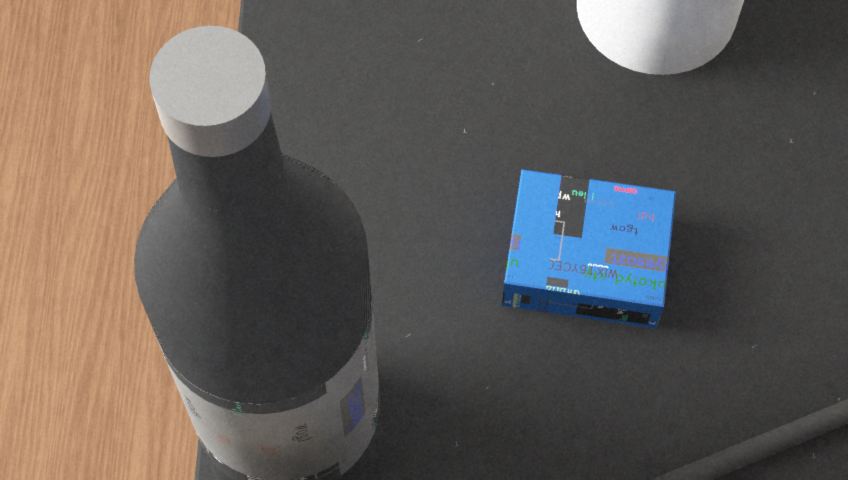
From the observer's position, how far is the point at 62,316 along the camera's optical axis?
172.9cm

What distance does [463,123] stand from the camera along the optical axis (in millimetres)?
749

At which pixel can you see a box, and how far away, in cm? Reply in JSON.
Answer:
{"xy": [589, 249], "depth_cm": 69.2}

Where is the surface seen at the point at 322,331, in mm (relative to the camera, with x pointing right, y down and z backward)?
(-32, 29, -501)

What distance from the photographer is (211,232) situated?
1.521ft

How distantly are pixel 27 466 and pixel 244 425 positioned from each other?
3.840ft

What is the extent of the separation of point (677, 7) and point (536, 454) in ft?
0.680

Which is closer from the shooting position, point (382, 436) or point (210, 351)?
point (210, 351)

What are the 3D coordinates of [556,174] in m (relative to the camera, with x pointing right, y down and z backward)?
(0.059, -0.029, -0.708)

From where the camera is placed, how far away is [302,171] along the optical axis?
19.27 inches

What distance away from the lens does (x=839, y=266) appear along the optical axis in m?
0.718

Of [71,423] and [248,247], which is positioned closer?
[248,247]

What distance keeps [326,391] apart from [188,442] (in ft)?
3.796

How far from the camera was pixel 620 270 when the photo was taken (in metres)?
0.687

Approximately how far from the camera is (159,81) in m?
0.411

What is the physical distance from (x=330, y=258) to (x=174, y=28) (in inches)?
56.65

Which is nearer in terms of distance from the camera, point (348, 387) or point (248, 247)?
point (248, 247)

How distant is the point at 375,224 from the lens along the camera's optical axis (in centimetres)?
72.7
